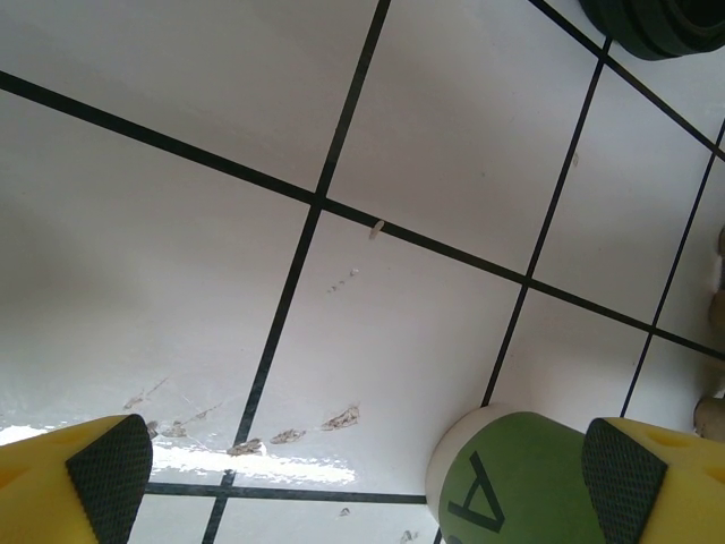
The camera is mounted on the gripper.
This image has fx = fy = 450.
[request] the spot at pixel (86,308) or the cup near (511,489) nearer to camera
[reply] spot at pixel (86,308)
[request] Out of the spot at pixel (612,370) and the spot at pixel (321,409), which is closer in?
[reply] spot at pixel (321,409)
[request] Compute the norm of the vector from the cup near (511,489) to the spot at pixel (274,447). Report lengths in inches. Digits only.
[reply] 3.2
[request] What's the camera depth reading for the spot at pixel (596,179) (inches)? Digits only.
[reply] 7.8
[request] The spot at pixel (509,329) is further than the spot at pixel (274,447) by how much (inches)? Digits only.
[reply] 1.5
